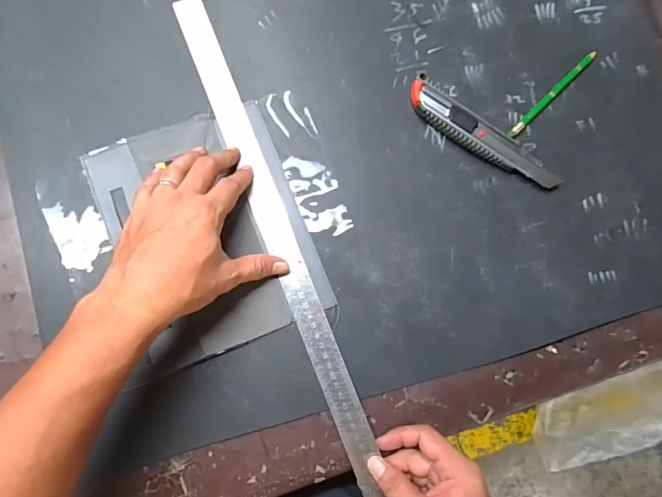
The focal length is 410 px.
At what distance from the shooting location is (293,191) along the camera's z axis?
1.300ft

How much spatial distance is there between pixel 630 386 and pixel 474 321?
1.041 metres

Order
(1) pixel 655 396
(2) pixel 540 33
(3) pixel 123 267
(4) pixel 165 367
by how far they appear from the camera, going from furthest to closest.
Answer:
(1) pixel 655 396 > (2) pixel 540 33 > (4) pixel 165 367 > (3) pixel 123 267

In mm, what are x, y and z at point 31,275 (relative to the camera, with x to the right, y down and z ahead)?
(-274, 25, 372)

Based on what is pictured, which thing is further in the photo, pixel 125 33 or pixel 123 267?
pixel 125 33

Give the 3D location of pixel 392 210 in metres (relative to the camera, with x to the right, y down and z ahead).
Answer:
(0.060, -0.037, 0.403)

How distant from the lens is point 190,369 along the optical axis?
36.7 cm

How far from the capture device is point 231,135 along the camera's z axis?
405 mm

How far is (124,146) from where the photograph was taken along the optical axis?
15.39 inches

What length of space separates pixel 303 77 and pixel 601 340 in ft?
1.307

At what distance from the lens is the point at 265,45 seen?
421 mm

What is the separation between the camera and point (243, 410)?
366 mm

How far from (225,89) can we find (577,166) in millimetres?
370

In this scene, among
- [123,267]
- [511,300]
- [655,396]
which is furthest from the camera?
[655,396]

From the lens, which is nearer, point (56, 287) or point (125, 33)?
point (56, 287)

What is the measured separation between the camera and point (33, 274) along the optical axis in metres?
0.372

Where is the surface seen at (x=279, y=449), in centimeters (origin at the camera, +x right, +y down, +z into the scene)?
(-4.7, 18.4, 36.6)

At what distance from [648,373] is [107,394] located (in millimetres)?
1307

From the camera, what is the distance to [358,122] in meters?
0.414

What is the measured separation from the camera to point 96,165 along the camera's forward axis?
39.1 centimetres

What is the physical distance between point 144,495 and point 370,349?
0.780 feet

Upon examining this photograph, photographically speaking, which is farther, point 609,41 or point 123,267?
point 609,41

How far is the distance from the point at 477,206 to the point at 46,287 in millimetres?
413
